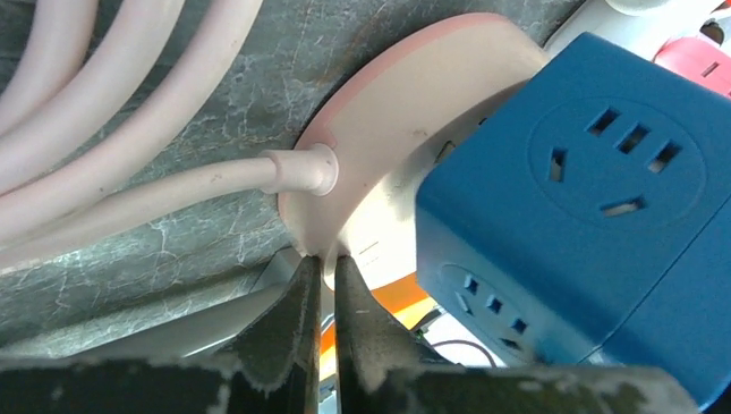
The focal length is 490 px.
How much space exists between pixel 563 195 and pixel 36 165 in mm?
92

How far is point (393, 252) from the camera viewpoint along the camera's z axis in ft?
0.531

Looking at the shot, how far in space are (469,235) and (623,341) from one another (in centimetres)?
3.3

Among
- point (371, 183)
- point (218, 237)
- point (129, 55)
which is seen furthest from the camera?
point (218, 237)

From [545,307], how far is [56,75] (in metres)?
0.091

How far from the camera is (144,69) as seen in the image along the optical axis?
6.7 cm

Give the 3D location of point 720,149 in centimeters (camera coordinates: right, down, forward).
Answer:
(6.8, -1.1, 9.8)

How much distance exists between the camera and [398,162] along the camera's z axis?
0.122 m

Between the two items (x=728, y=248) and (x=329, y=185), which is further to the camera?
(x=329, y=185)

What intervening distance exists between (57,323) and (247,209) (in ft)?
0.193

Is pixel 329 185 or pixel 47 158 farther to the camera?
pixel 329 185

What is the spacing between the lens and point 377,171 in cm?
12.3

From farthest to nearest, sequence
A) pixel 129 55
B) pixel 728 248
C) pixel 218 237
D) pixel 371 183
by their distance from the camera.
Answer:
1. pixel 218 237
2. pixel 371 183
3. pixel 728 248
4. pixel 129 55

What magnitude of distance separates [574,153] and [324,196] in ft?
0.196

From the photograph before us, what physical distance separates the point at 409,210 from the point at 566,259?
5.7cm

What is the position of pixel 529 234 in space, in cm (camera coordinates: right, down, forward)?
(3.2, 0.5, 9.8)

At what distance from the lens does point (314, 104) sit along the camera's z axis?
0.130 metres

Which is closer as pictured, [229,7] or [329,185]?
[229,7]

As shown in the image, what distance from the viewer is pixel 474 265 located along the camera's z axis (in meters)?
0.108

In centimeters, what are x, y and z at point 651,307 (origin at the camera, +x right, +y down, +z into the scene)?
(4.8, 1.7, 8.5)

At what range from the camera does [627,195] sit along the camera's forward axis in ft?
0.321

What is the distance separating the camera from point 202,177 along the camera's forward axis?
0.313 ft

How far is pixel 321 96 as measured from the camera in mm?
129
